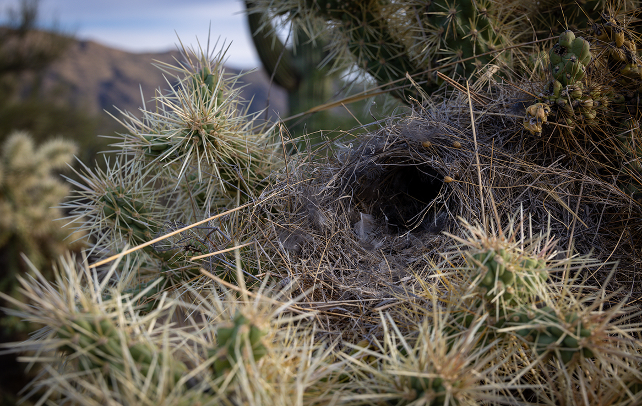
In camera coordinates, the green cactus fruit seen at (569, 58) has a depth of 36.2 centimeters.
